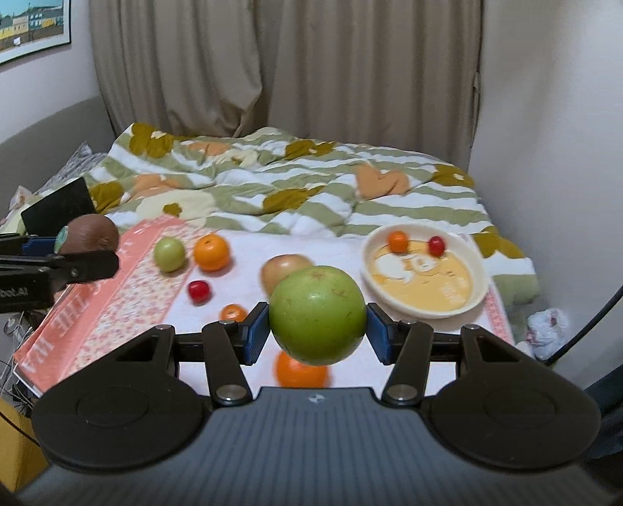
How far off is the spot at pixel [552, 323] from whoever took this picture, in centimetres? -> 60.6
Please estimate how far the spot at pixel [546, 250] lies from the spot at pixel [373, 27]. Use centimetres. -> 121.1
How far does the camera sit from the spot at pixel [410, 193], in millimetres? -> 997
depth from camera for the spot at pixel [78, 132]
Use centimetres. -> 112.5
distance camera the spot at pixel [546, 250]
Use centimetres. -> 73.0
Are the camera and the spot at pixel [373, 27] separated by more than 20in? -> yes
